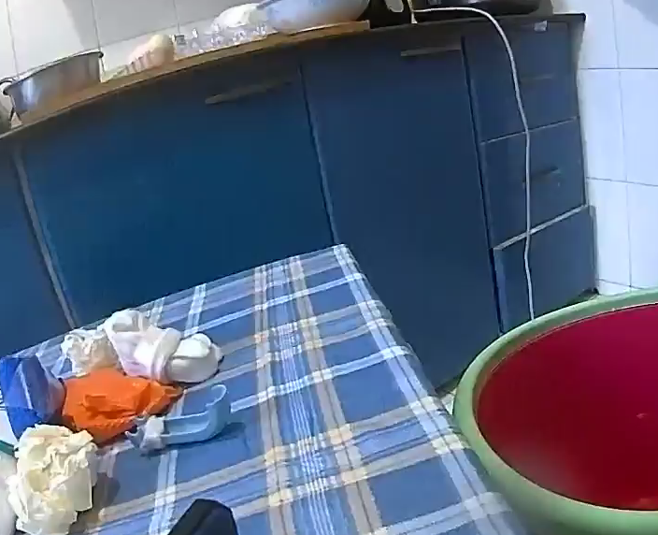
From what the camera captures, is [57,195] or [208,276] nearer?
[57,195]

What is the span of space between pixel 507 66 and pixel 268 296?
907 mm

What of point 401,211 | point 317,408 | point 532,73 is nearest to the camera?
point 317,408

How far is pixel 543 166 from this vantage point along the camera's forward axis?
1297 mm

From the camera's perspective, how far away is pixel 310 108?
94.7 centimetres

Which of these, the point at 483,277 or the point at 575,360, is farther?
the point at 483,277

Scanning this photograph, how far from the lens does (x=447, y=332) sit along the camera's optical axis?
1214 mm

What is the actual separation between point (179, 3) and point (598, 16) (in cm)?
101.2

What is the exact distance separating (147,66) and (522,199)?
34.30 inches

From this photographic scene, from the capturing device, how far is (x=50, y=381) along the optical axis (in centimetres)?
36.1

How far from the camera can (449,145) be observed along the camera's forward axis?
1121 millimetres

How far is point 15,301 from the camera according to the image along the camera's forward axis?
73.6cm

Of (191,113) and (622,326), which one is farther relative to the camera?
(191,113)

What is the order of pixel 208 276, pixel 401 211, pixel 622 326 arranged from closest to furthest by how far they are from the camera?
pixel 622 326
pixel 208 276
pixel 401 211

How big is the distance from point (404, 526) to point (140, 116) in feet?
2.397

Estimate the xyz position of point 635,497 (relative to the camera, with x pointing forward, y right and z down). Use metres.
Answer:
(0.447, 0.278, 0.214)

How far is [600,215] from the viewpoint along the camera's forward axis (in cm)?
141.1

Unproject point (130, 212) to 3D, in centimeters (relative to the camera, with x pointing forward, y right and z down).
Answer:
(81.3, -29.7, -8.5)

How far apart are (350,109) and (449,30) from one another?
11.25 inches

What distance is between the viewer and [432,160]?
3.626 feet

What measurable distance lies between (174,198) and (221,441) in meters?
0.587

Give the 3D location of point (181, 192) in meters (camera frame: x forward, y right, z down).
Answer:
(0.854, -0.228, -0.116)

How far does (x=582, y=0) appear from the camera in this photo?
4.020 feet
